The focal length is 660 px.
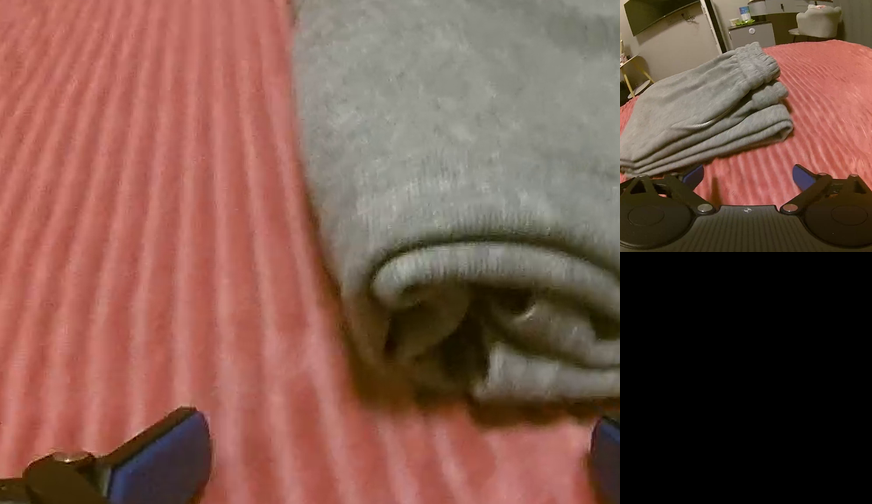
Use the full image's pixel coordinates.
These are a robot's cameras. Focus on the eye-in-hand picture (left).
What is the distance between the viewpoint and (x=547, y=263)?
0.135m

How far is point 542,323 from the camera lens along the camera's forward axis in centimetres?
14.1

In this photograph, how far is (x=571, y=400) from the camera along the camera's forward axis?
15.2 centimetres

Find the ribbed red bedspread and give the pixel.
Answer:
(41,172)

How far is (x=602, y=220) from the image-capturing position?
13.9 centimetres

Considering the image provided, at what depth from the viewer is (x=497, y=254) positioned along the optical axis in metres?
0.134

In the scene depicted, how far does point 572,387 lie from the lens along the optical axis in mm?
149
